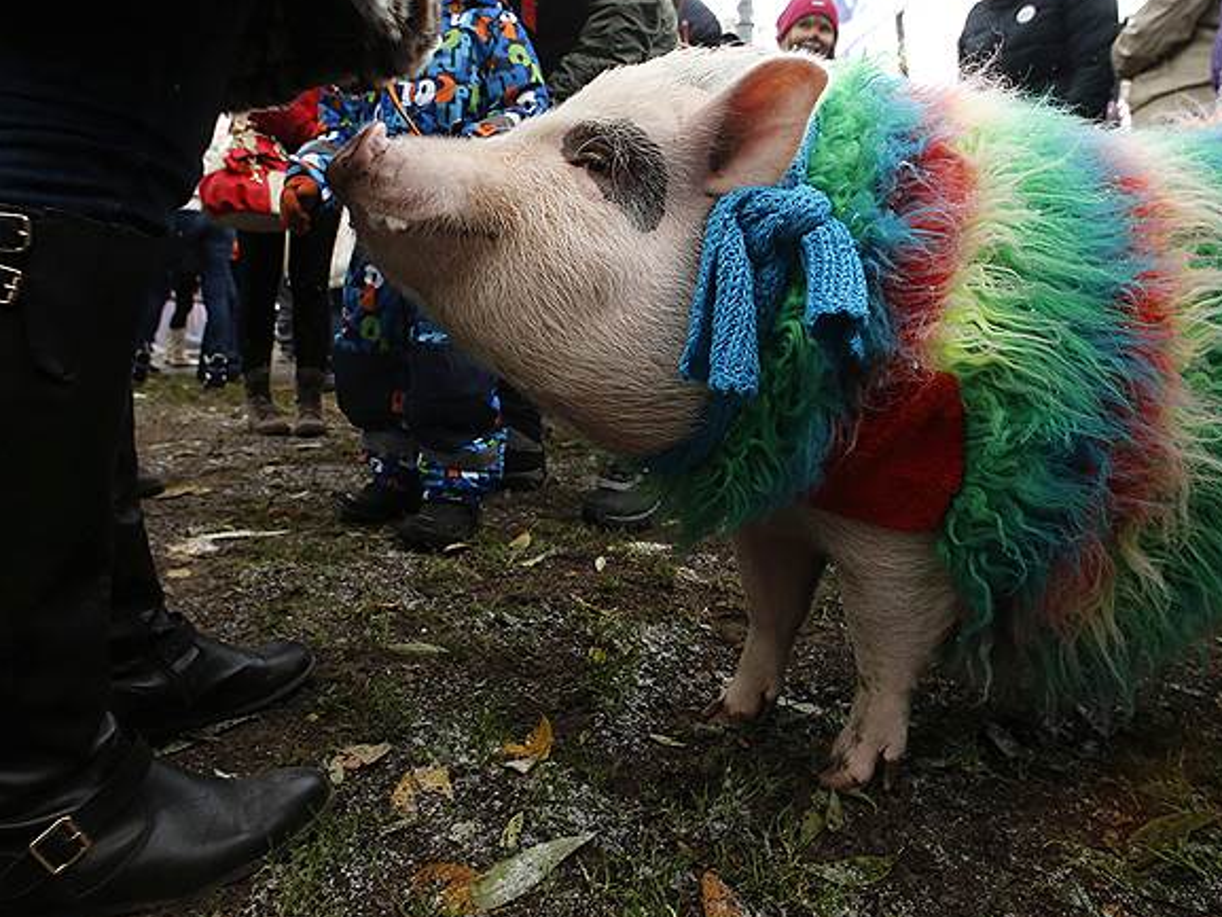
**Camera-to-person standing near <390, 331> range?**
Roughly 176 cm.

**i need the depth for the patterned winter jacket near <445, 85>**
Approximately 162 cm.

